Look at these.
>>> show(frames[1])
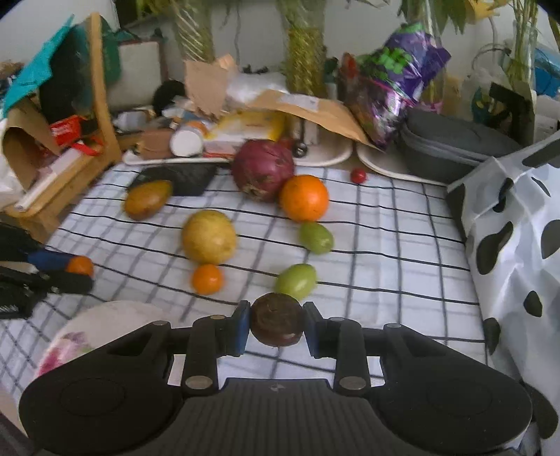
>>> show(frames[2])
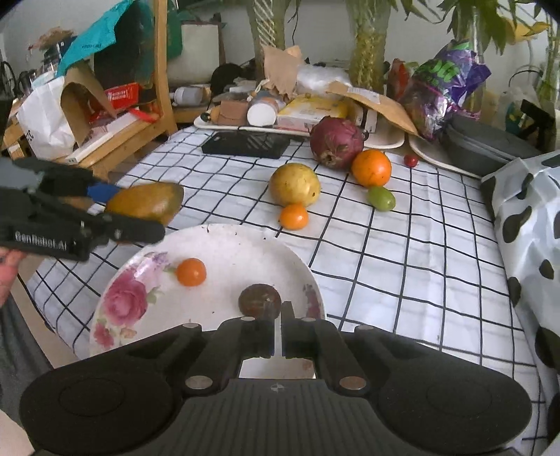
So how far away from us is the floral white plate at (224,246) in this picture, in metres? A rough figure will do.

0.26

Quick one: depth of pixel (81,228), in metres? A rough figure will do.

0.12

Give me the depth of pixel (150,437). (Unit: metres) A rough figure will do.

0.04

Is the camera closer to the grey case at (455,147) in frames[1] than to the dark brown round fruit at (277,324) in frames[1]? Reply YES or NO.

NO

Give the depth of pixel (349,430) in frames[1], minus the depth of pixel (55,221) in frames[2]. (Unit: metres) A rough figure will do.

-0.06

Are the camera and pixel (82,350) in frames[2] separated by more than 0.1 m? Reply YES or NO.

YES

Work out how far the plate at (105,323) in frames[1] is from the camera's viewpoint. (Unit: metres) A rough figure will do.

0.20

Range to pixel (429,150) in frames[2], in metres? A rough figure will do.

0.37

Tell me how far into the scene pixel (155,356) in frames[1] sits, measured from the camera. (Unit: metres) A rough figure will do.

0.07

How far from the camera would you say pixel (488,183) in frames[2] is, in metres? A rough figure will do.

0.29

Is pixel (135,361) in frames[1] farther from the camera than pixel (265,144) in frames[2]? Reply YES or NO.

NO

